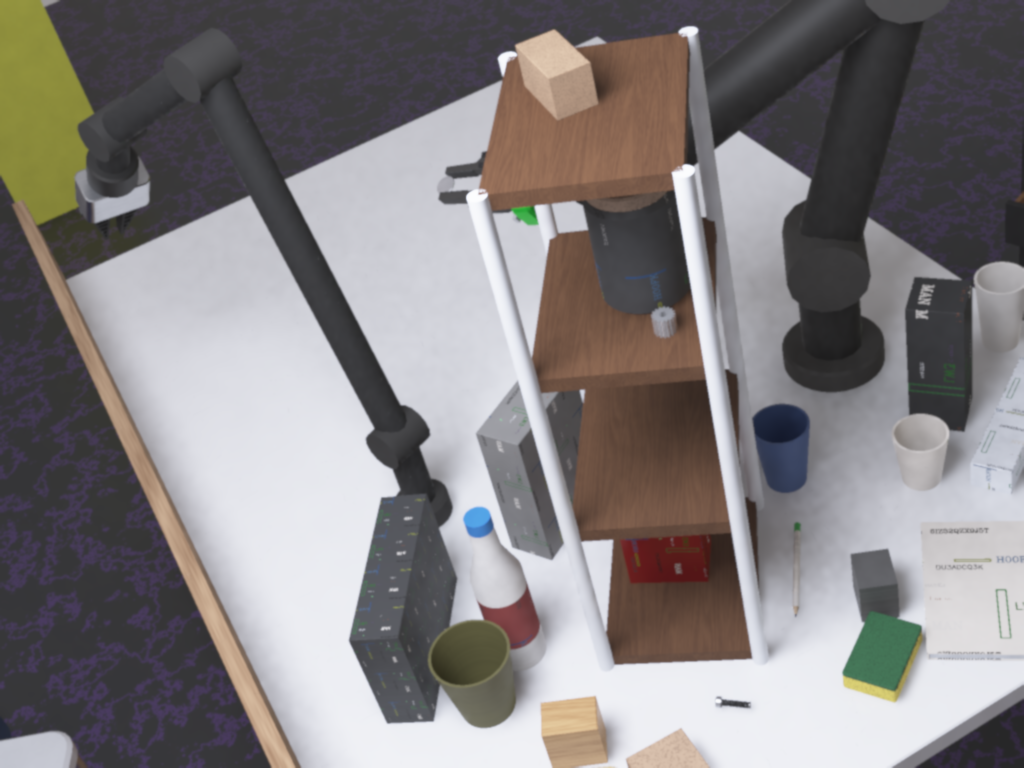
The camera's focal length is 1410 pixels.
Going straight from the block at column 574, row 732 to the cup at column 783, row 445 covers 0.44 m.
Between the block at column 574, row 732 and the box at column 557, row 74, the object deeper in the scene is the block.
Between the spot at pixel column 63, row 373 and the cup at column 783, row 445, the more distant from the lens is the spot at pixel column 63, row 373.
Relative to the camera, the spot at pixel column 978, row 294 sits at a depth of 1.80 m.
